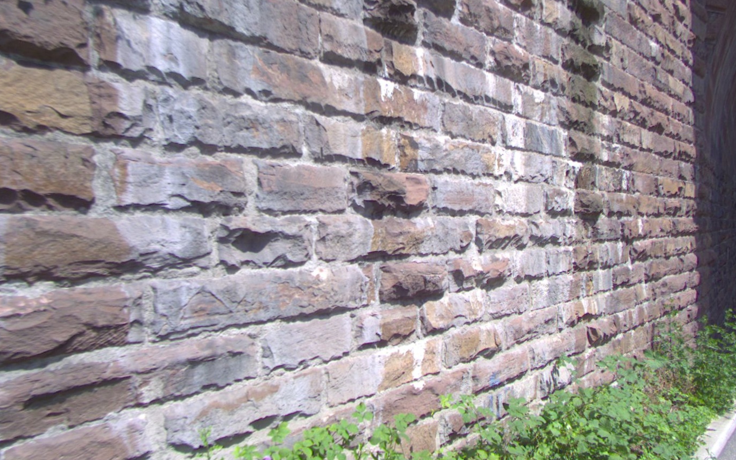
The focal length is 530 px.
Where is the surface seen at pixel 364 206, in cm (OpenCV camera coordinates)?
(-2, -10, 244)

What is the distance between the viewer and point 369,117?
2490mm

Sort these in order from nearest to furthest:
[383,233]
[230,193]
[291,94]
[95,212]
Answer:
[95,212]
[230,193]
[291,94]
[383,233]

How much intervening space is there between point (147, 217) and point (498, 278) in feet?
7.35

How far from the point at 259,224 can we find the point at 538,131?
7.87 ft

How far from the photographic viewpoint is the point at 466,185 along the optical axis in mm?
3039

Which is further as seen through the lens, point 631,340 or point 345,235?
point 631,340

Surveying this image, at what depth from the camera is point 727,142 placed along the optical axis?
950cm

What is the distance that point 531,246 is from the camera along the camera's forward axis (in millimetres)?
3614

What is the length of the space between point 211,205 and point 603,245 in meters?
3.65

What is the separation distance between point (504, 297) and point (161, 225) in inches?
87.7

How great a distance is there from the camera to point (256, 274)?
191cm

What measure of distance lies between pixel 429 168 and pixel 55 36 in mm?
1784

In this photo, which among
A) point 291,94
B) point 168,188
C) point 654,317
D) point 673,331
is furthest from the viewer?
point 673,331

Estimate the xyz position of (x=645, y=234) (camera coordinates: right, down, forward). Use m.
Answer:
(2.60, 0.05, 5.20)

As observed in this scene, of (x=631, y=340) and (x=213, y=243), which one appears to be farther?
(x=631, y=340)

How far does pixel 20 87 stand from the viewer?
1428mm

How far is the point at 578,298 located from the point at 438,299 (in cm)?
183

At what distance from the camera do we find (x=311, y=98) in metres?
2.18

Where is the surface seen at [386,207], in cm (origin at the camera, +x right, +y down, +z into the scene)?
(8, -10, 252)

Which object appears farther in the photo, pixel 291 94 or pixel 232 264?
pixel 291 94

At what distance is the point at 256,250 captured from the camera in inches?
78.8

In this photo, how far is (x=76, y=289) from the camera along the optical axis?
1462mm
